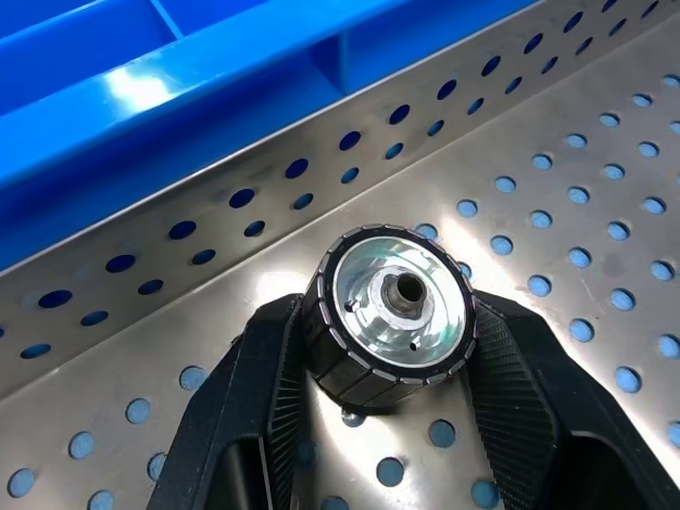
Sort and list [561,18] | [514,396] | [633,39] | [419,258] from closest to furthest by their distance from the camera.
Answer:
[514,396] < [419,258] < [561,18] < [633,39]

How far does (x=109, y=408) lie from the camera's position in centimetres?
10.1

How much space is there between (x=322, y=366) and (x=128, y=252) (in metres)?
0.05

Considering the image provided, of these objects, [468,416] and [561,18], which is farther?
[561,18]

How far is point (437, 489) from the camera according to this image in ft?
0.31

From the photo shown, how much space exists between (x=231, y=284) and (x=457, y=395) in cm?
6.4

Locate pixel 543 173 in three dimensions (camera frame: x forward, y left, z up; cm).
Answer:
(13.6, -6.4, 2.6)

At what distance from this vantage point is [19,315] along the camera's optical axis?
8.5 cm

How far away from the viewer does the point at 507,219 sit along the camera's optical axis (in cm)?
12.9

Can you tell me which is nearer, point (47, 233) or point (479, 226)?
point (47, 233)

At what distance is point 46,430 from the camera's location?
9.9 cm

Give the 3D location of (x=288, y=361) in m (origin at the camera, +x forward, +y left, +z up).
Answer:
(0.076, 0.009, -0.019)

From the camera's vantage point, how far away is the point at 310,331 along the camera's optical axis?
89mm

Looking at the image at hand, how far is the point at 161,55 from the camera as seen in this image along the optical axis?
2.93 inches

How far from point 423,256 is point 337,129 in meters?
0.04

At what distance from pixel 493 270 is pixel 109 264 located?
0.320ft

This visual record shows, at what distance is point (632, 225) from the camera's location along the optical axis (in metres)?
0.13

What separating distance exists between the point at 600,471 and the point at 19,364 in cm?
11.5

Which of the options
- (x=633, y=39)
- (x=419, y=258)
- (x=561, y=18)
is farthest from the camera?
(x=633, y=39)

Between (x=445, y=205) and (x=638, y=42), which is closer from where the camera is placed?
(x=445, y=205)

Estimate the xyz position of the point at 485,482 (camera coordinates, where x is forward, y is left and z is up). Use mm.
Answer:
(95, -32, -51)

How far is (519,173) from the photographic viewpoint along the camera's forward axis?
0.14 metres

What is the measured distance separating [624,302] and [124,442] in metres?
0.13
